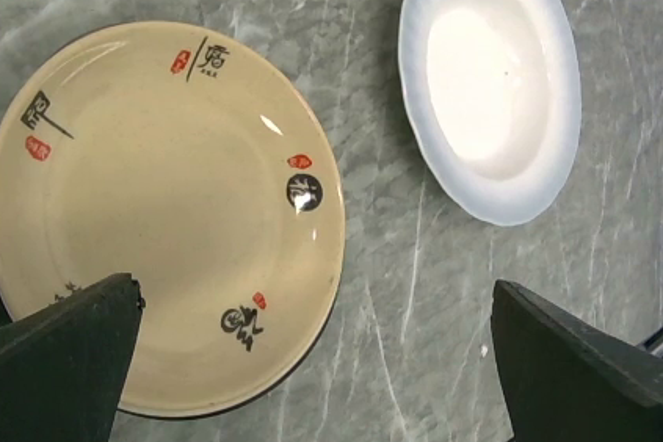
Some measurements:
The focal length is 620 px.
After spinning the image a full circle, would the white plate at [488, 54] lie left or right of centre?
Right

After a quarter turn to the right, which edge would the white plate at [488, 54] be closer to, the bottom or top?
Bottom

